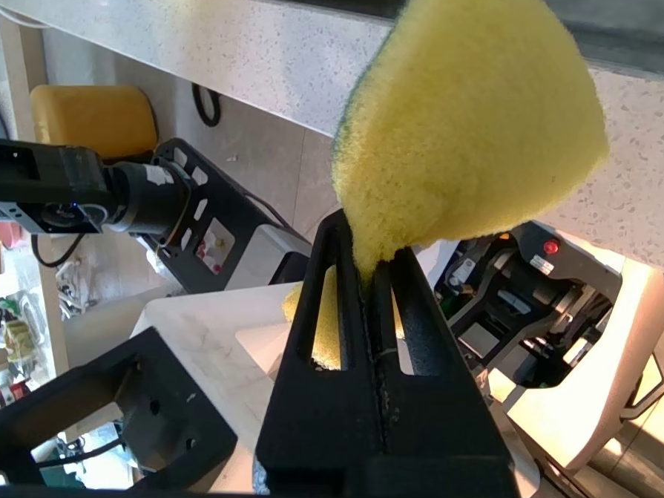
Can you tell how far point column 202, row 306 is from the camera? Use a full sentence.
Measured from the camera, point column 202, row 306 is 33.2 cm away.

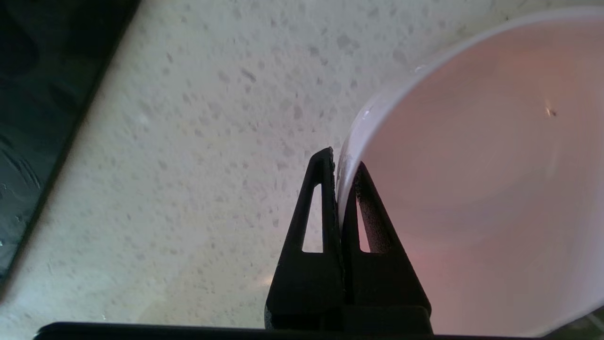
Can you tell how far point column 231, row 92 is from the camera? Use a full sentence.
Measured from the camera, point column 231, row 92 is 12.6 cm away.

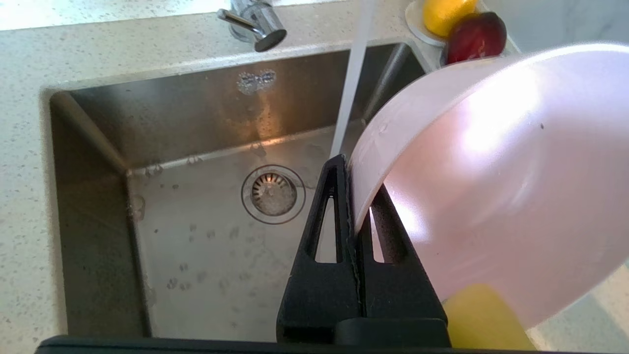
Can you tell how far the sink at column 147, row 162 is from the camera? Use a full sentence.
Measured from the camera, the sink at column 147, row 162 is 55.0 cm away.

